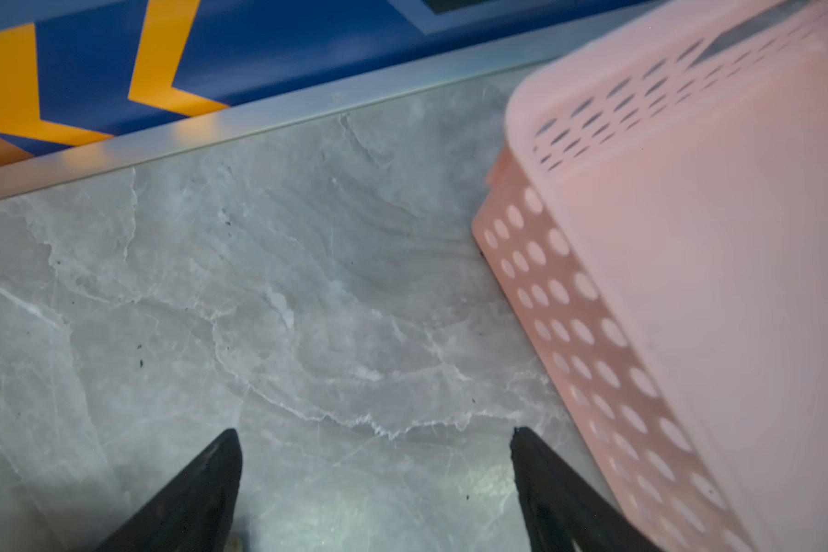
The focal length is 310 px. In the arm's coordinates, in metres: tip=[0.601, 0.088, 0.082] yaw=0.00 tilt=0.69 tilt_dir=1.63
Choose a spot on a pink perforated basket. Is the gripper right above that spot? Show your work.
Pink perforated basket: at (651, 223)
Going straight down, the gripper lands at: (384, 405)
Offset right in the image ≈ 0.143 m
Offset up in the image ≈ 0.088 m
Image right, in the arm's axes = (cos(yaw), sin(yaw)) = (cos(0.00), sin(0.00)) = (1.000, 0.000)
Image up, in the arm's axes = (-sin(yaw), cos(yaw)) = (0.000, 1.000)
Move = offset right × image right + offset up × image up = 0.143 × (1.000, 0.000) + 0.088 × (0.000, 1.000) = (0.143, 0.088) m
Target = tip + move = (0.601, 0.088) + (0.143, 0.088) = (0.744, 0.176) m
Distance to move = √(0.143² + 0.088²) = 0.168 m
Lined up (within 0.02 m)? 0.168 ≥ 0.02, so no
